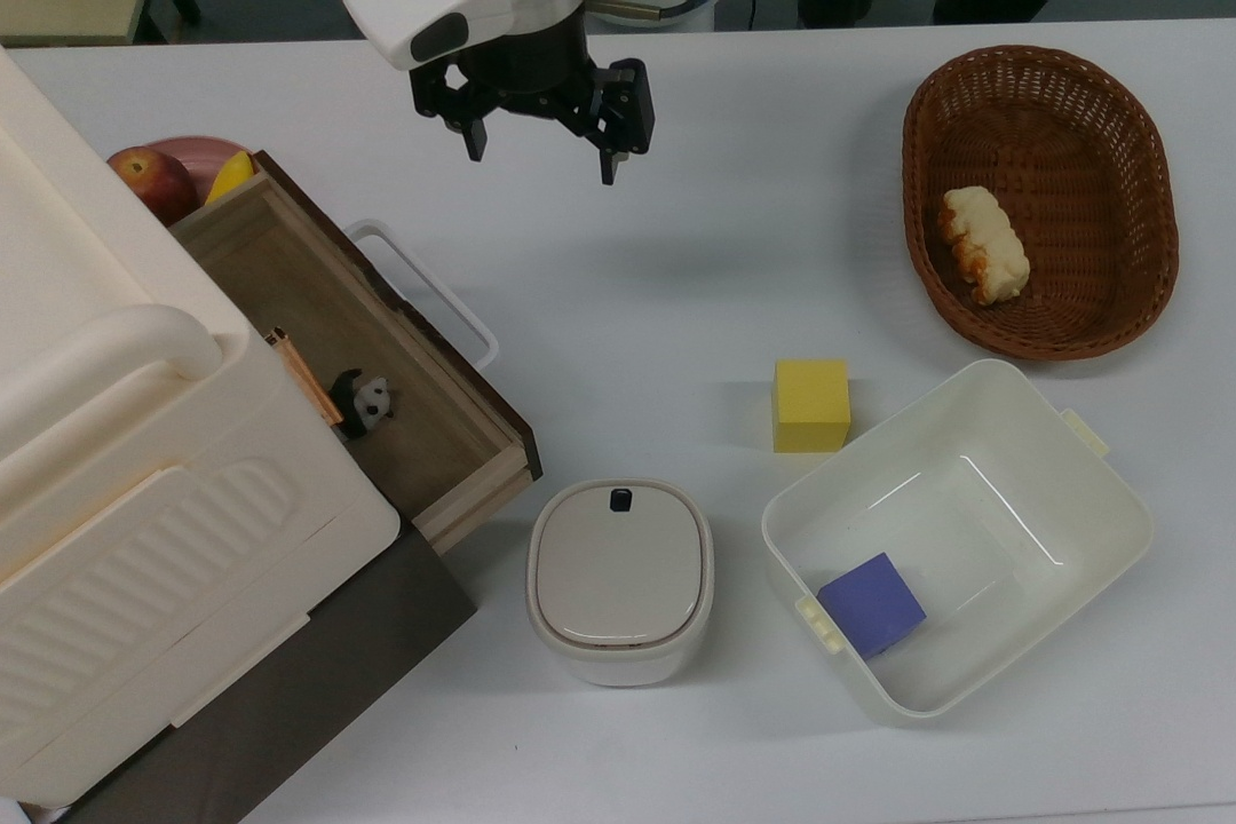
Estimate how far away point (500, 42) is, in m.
0.55
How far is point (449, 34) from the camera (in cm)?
51.2
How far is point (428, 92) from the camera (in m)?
0.64
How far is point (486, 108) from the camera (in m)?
0.63
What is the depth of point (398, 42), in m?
0.50
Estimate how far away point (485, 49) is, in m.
0.56
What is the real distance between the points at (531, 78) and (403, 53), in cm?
8.5
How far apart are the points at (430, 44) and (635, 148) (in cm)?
17.0
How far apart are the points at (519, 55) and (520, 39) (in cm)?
1.1
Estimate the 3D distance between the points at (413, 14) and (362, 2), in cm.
2.9
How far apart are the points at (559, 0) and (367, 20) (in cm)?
9.5
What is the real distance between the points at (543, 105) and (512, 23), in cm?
9.6
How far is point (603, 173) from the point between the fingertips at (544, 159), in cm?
4.7
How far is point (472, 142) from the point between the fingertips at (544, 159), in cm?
5.0
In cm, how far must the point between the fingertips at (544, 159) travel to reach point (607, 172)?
5.1
